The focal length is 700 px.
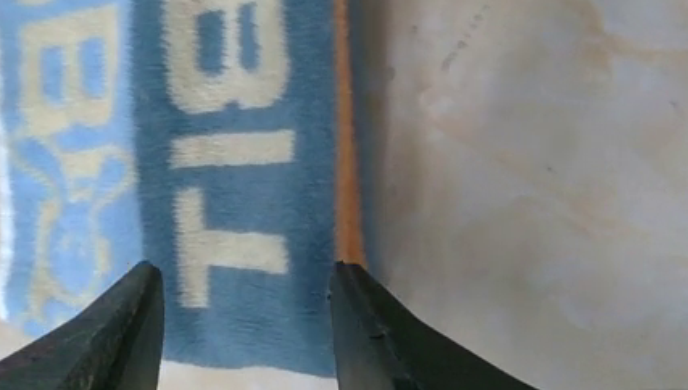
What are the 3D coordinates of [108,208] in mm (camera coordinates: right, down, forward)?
(-70, 4, 200)

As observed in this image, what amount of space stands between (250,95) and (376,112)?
33mm

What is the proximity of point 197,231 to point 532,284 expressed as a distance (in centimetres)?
8.7

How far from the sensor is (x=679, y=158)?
159 millimetres

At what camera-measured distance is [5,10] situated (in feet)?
0.665

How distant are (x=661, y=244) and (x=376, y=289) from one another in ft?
0.249

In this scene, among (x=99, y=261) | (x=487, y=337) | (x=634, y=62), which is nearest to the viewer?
(x=634, y=62)

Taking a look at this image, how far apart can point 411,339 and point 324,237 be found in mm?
77

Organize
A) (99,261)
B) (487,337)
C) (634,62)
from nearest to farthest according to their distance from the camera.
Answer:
(634,62)
(487,337)
(99,261)

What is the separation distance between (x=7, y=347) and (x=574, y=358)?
20.0 cm

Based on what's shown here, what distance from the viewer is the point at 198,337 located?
0.190 metres

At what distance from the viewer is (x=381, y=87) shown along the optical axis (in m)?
0.181

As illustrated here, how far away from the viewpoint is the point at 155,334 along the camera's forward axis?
12.9 centimetres

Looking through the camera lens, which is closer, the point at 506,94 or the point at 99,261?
the point at 506,94

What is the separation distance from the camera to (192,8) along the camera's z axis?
17.7cm

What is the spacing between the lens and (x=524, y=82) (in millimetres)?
168

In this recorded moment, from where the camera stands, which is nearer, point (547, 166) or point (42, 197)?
point (547, 166)

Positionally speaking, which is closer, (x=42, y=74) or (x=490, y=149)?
(x=490, y=149)

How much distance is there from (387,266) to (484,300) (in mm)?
26

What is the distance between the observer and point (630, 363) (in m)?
0.171

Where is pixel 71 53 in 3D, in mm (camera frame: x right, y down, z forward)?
(-80, -41, 197)

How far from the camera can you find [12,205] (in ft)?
0.716

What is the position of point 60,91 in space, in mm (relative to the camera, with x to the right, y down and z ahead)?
(-85, -31, 201)
